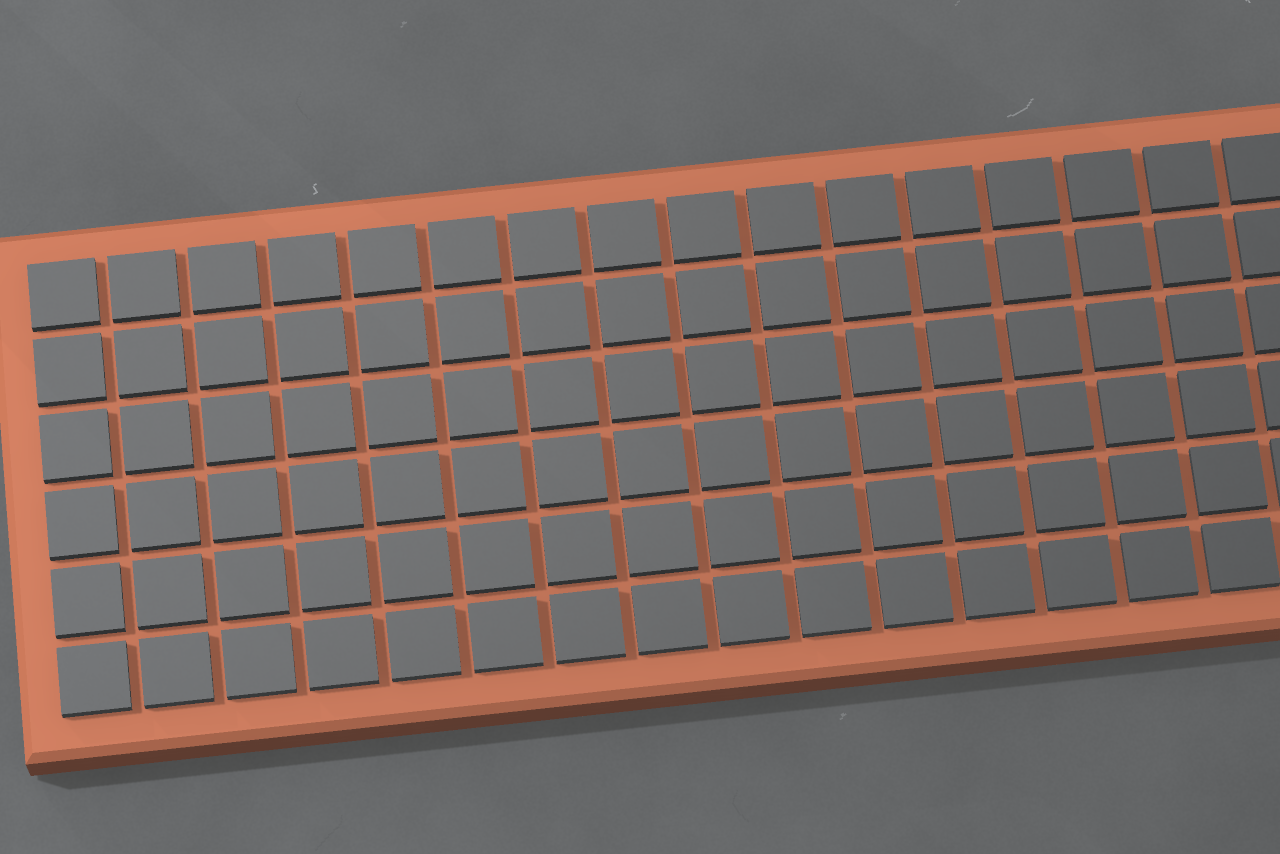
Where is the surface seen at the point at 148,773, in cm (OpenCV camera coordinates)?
(-11.4, 8.0, 118.0)

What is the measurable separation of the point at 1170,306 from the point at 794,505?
0.333 ft

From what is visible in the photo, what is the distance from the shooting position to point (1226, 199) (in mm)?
1211

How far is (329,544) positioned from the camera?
3.872 ft

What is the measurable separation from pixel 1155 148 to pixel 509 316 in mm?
159

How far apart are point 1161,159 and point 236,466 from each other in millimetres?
231

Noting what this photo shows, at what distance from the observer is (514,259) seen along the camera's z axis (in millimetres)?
1203

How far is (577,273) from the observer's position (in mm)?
1204

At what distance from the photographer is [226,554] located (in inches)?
46.44

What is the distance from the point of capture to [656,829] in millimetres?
1175

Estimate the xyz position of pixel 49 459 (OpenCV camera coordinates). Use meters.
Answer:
(-0.138, 0.008, 1.187)

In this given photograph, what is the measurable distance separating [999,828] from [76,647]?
21.7cm

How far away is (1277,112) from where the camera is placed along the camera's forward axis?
1.22m

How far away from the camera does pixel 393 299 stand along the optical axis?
1.20m

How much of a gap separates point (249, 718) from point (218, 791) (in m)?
0.02

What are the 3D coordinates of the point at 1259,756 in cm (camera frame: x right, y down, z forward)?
(14.3, 7.6, 118.0)

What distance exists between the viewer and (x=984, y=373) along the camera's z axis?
1193 millimetres

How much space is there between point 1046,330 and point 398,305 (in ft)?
0.50
